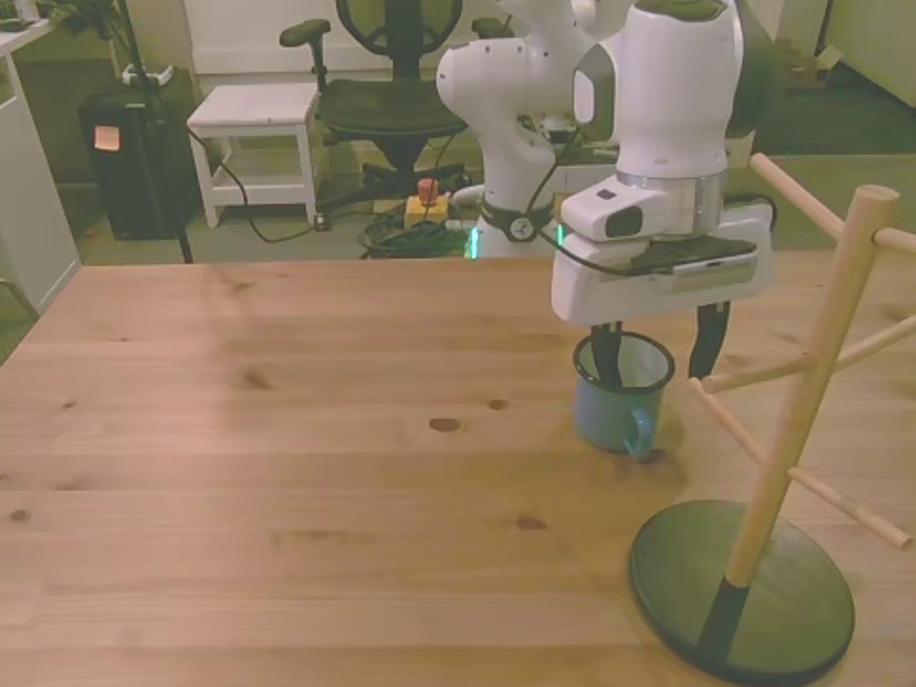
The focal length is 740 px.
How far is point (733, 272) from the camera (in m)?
0.645
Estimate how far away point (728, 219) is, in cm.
62.7
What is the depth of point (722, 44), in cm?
54.2
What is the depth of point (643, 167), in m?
0.585
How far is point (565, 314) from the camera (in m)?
0.623
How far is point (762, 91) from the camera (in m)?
0.633
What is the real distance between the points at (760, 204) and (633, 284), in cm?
13.6
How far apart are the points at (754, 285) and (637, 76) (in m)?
0.224
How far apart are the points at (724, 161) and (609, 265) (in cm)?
11.9
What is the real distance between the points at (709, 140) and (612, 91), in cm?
9.0
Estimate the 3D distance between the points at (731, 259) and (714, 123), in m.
0.134
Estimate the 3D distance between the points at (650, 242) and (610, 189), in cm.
5.5
